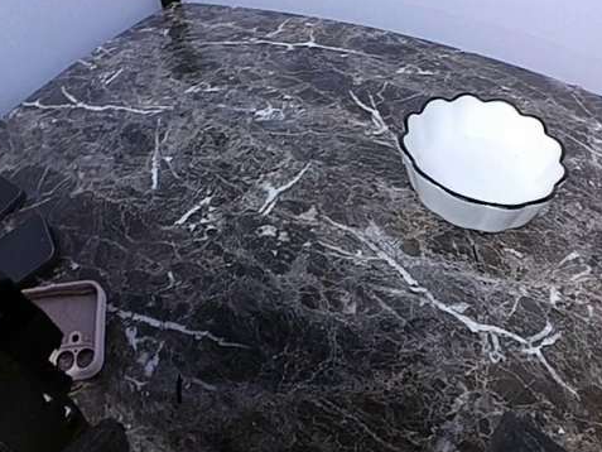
In camera coordinates, pixel (355, 150) has a depth of 39.1 centimetres.
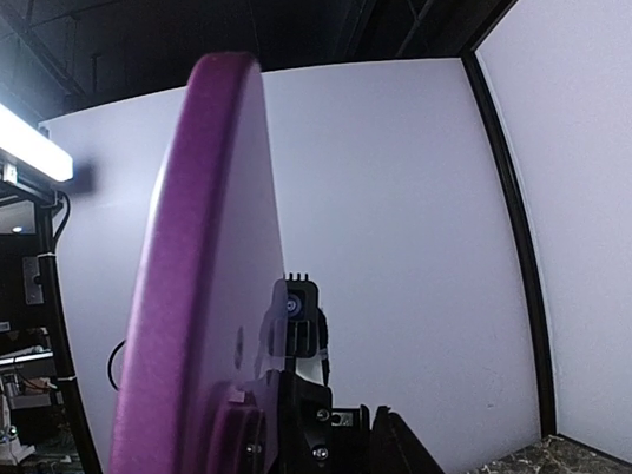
In camera coordinates, pixel (575, 162) has a depth of 65.5 centimetres.
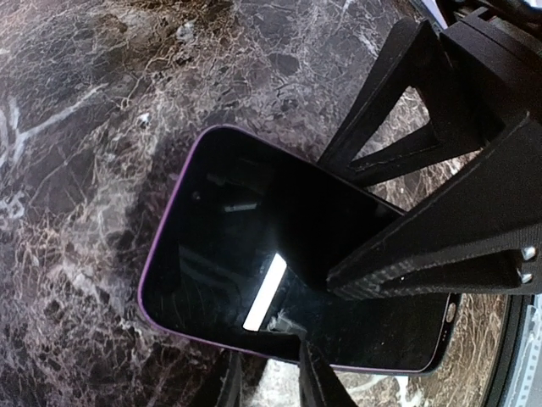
In camera coordinates, pixel (443, 64) has a depth of 8.2 centimetres.
